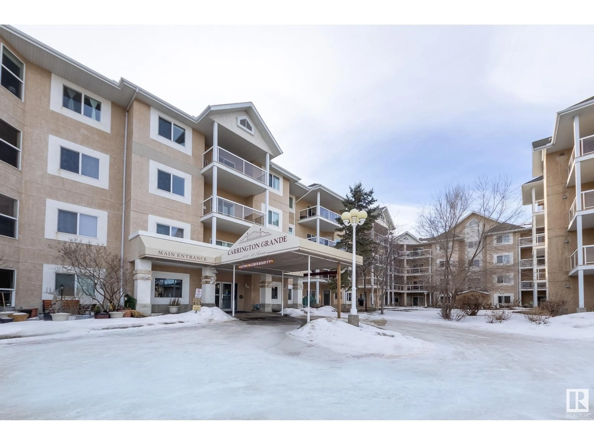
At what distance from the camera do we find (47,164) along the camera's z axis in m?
17.5

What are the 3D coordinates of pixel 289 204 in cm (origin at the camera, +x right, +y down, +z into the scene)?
(-73, -189, 3597)

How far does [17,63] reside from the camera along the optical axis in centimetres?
1686

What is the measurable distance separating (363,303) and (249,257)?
3802 cm

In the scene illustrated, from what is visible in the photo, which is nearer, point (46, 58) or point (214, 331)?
point (214, 331)

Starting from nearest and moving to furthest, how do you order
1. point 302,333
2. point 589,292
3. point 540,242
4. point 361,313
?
1. point 302,333
2. point 589,292
3. point 361,313
4. point 540,242

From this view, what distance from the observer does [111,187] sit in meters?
19.9

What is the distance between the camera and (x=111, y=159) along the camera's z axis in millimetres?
20062

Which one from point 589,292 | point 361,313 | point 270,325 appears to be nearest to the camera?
point 270,325

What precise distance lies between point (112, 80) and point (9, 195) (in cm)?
804

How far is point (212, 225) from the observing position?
22.4m

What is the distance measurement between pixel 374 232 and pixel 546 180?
1435 cm

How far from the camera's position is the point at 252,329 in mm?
14398

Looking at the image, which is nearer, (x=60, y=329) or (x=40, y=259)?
(x=60, y=329)

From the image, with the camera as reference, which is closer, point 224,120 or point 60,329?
point 60,329

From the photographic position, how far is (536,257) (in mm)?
37781

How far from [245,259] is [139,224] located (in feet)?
22.7

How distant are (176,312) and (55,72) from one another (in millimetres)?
14011

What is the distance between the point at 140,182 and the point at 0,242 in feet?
23.1

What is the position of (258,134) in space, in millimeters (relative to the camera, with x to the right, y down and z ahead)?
(-2950, -6791, 27234)

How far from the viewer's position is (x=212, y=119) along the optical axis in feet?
76.3

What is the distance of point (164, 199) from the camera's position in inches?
837

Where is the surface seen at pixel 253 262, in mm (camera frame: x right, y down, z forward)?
(-2222, 2070, 18156)
